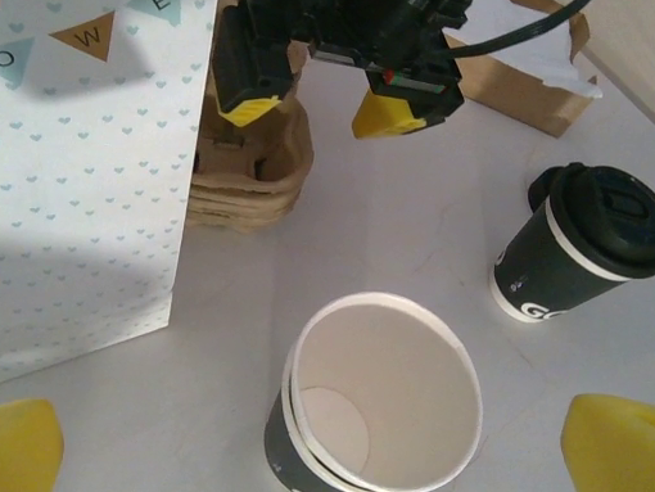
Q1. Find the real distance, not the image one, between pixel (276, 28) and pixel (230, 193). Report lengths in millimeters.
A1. Estimated: 103mm.

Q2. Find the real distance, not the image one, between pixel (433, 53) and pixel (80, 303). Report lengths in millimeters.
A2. Estimated: 233mm.

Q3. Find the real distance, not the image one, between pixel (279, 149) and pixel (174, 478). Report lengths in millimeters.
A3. Estimated: 216mm.

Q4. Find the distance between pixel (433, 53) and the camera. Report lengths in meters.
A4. 0.286m or so.

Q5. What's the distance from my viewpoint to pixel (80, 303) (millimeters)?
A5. It's about 248mm away.

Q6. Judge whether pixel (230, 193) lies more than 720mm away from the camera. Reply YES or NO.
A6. NO.

